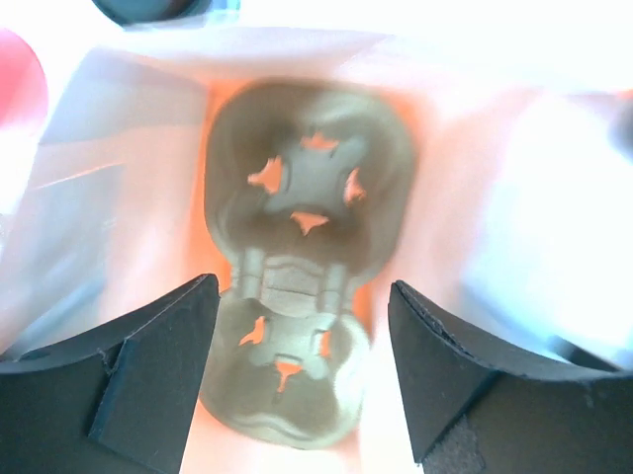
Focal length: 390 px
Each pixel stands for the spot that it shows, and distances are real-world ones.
> How much distance lies between the point at [492, 440] and the point at [201, 289], point to point?
3.8in
> farther from camera: the point at [492, 440] than the point at [50, 20]?
No
> what is distance between the point at [444, 331] and the point at [235, 115]
7.2in
> Does the point at [277, 291] appear deeper in the image than the point at [201, 289]?
Yes
